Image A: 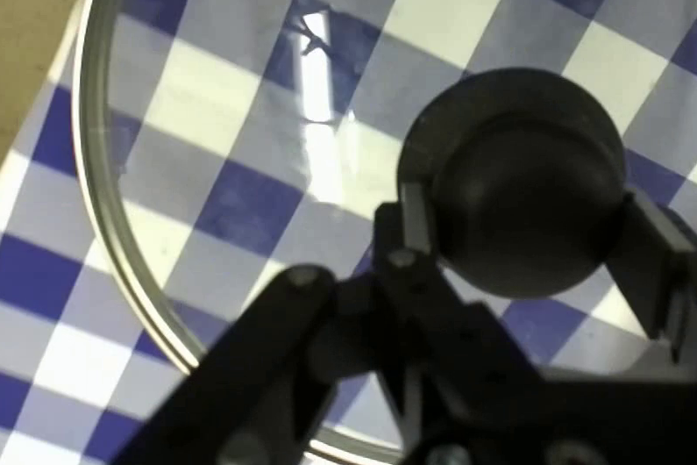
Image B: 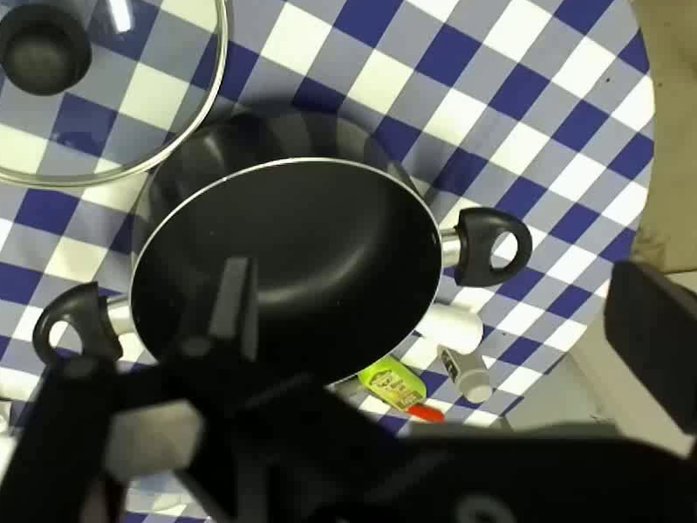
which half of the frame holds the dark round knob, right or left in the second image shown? left
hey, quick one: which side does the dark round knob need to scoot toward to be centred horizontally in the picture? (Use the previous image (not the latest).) left
